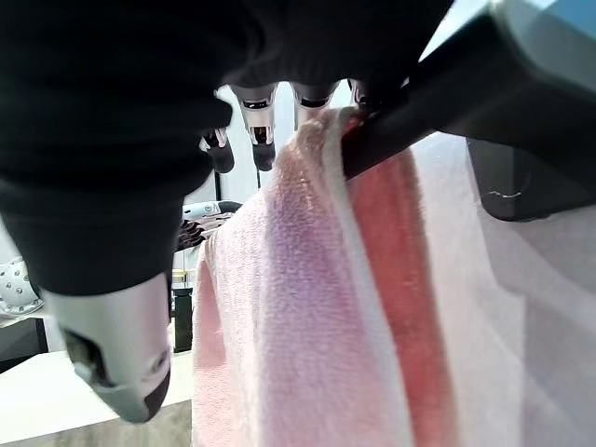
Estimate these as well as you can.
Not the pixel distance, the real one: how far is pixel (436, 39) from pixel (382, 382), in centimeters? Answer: I get 16.4 cm.
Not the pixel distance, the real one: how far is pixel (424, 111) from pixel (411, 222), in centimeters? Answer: I get 3.5 cm.
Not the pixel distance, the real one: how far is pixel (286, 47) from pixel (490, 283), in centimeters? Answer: I get 12.5 cm.
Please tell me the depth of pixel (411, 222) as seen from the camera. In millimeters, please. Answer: Looks like 93 mm.
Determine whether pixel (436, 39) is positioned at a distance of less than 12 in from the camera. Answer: yes
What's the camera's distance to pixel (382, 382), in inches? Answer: Around 3.2 in.
